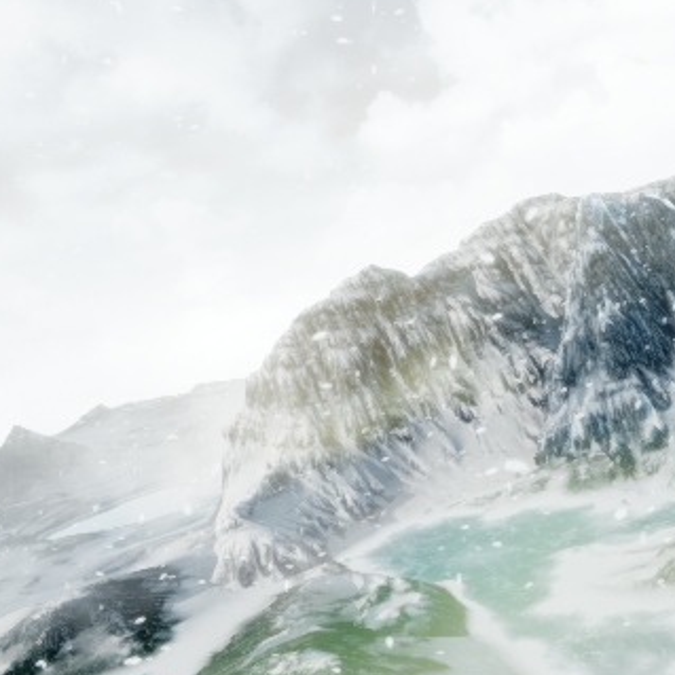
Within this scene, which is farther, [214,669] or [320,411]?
[320,411]

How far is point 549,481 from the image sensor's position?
40.2ft

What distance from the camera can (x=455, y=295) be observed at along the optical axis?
60.8 ft

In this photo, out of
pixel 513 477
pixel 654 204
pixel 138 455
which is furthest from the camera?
pixel 138 455

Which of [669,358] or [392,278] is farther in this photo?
[392,278]

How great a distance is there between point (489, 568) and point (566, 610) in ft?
7.88

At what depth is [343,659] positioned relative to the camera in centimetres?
632

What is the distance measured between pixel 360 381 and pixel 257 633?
810 cm

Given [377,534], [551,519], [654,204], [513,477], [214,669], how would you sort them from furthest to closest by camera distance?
1. [654,204]
2. [513,477]
3. [377,534]
4. [551,519]
5. [214,669]

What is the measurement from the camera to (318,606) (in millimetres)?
9285

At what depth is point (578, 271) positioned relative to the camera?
53.3ft

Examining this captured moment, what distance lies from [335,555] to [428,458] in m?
3.72

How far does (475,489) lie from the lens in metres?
13.5

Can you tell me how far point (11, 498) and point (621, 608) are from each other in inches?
1430

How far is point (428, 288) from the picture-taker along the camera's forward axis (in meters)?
18.5

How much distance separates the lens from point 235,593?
11.6 m

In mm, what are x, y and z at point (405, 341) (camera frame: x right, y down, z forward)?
(1734, 197, 17131)

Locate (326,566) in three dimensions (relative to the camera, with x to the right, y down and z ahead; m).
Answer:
(-0.18, 3.99, 11.31)

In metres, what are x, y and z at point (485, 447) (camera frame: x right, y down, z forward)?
(3.33, 2.49, 14.74)

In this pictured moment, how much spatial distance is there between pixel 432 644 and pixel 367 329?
1080 centimetres

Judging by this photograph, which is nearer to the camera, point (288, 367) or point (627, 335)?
point (627, 335)

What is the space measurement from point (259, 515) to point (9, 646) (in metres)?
4.84

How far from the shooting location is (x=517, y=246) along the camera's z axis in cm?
2004
